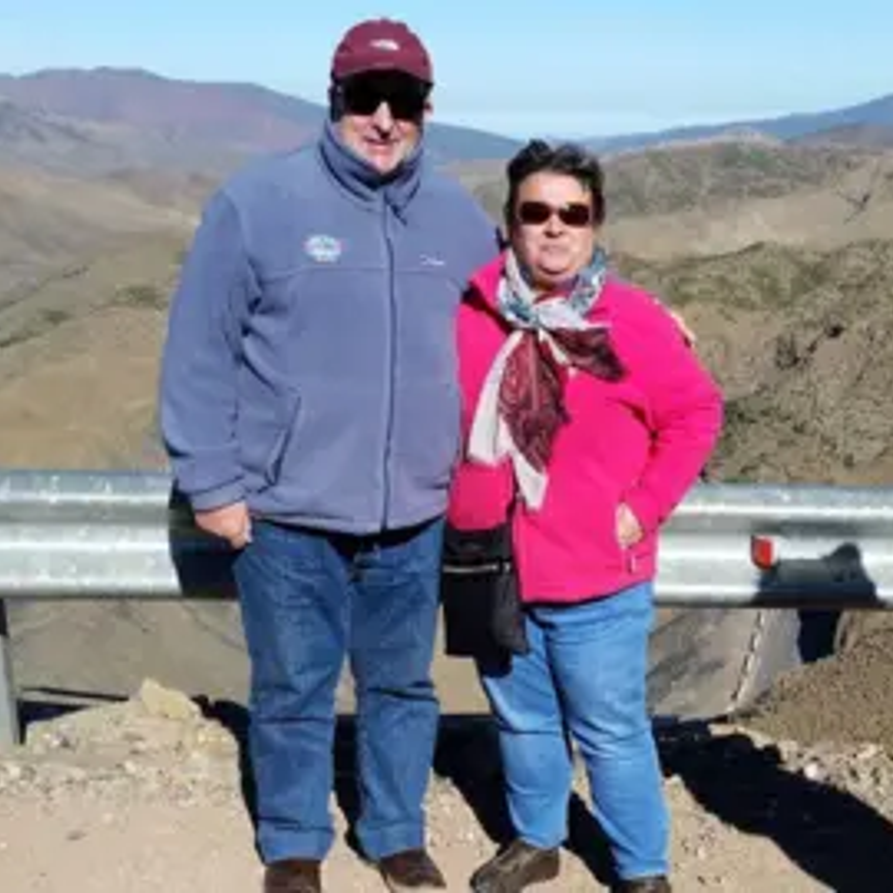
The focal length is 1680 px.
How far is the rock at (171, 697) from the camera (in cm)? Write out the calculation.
Endpoints: (136, 690), (202, 717)
Real size ≈ 20.8 cm
Apparent size = √((202 - 136)² + (717 - 690)²) = 71 px
Distance from the camera = focal length · real size / apparent size = 1680 · 20.8 / 71 = 492.2 cm
